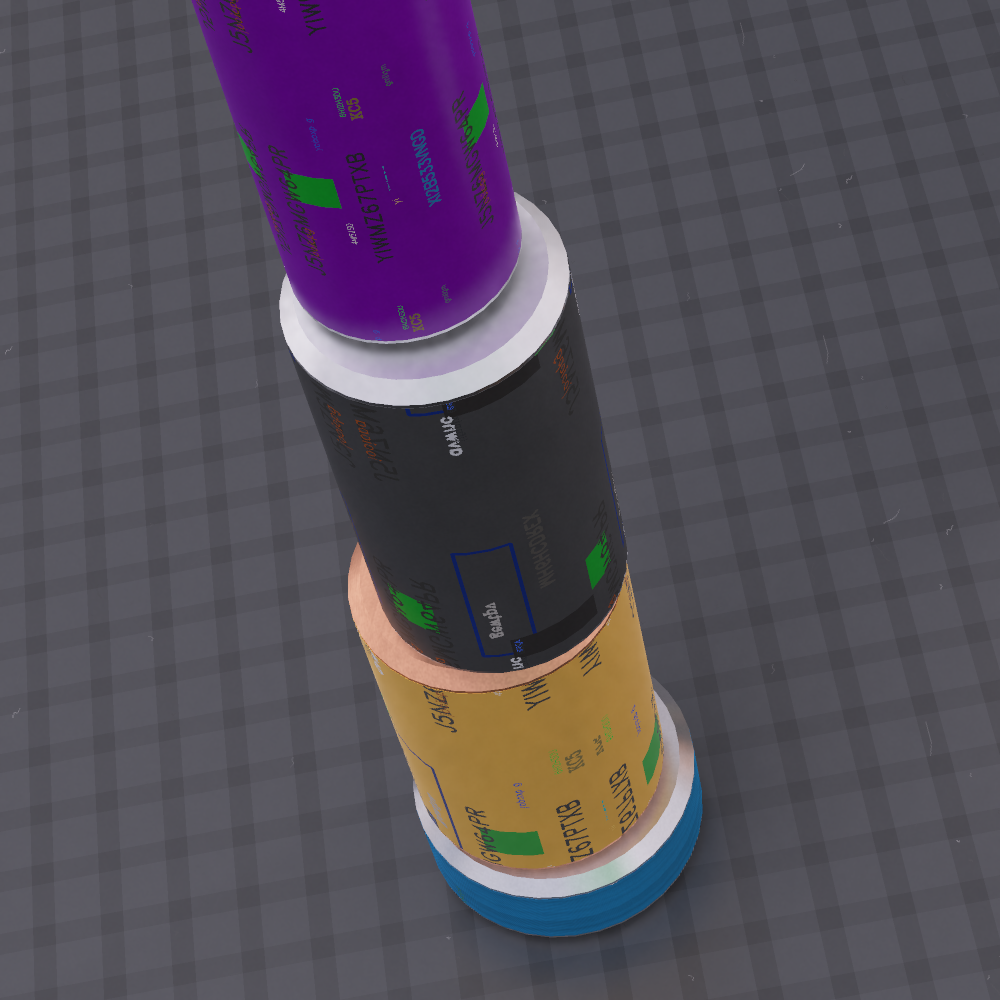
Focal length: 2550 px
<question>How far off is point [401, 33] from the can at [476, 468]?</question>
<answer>0.122 m.</answer>
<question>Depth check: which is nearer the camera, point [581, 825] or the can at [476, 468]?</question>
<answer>The can at [476, 468].</answer>
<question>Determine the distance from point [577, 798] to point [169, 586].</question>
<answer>0.210 m.</answer>
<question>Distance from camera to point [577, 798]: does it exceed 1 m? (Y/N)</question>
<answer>N.</answer>
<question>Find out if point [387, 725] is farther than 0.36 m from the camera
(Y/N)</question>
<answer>Y.</answer>
